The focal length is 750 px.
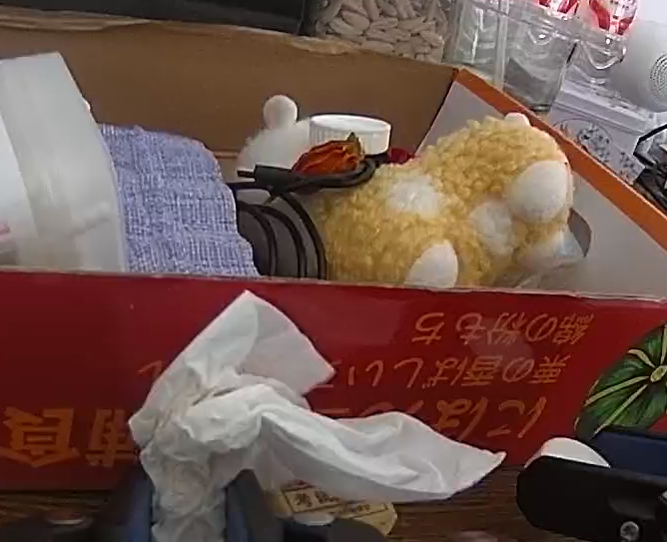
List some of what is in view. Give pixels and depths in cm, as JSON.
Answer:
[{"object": "yellow plush toy", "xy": [448, 214], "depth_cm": 24.4}, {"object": "crumpled white tissue", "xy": [249, 423], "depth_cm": 13.5}]

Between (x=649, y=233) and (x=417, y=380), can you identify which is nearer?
(x=417, y=380)

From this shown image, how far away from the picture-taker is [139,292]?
0.142 m

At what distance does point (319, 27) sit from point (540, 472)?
364 mm

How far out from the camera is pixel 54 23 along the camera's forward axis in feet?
1.036

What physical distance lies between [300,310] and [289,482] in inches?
1.47

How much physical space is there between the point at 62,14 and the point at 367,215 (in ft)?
0.606

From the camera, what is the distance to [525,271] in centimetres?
26.2

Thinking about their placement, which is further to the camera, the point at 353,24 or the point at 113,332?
the point at 353,24

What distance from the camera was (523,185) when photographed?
0.798 feet

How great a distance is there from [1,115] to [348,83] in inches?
10.26

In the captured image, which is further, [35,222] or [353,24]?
[353,24]

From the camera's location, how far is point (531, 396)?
213 millimetres

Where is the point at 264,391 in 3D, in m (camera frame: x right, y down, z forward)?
(-0.013, 0.023, 0.138)

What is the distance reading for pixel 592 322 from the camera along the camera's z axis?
0.201 metres

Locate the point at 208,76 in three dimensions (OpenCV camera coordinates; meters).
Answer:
(-0.060, -0.097, 0.359)

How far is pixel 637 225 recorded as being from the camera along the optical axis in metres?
0.289

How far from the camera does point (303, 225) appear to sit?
9.92 inches
